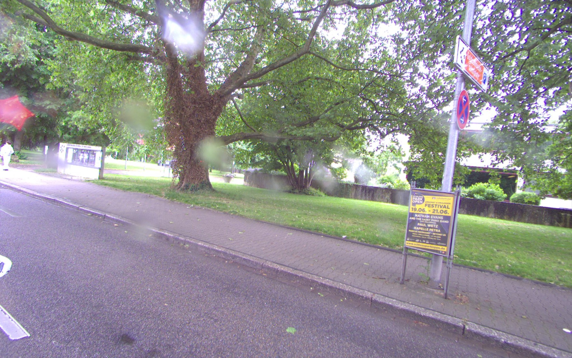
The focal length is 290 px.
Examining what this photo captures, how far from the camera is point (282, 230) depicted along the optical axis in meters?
8.23

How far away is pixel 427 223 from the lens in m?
4.51

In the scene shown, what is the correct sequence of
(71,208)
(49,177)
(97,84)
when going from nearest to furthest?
(71,208), (97,84), (49,177)

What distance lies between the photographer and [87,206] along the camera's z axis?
29.3ft

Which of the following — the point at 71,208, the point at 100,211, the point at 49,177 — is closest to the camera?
the point at 100,211

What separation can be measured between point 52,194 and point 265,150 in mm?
18729

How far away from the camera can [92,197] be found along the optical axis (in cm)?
1059

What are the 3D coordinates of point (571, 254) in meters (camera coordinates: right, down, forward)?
(8.36, 1.91, 8.65)

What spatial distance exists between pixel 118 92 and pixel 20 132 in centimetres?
1803

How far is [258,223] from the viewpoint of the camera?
8717 millimetres

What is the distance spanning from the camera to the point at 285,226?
849 cm

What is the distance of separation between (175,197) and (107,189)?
4.24 m

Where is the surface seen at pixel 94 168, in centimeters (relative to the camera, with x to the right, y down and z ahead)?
(-1072, -100, 1633)

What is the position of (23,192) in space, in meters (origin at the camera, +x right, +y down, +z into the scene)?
(-9.87, 0.20, 11.00)

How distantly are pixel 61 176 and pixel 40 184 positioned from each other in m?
4.88

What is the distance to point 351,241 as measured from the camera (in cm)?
749

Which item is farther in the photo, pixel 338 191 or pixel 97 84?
pixel 338 191

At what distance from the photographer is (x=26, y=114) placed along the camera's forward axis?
26.0m

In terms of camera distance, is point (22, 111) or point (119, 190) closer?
point (119, 190)

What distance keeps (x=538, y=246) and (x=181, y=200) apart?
12542 mm

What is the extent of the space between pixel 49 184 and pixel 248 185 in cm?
1847

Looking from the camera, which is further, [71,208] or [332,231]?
[71,208]

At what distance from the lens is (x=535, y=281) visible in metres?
5.56
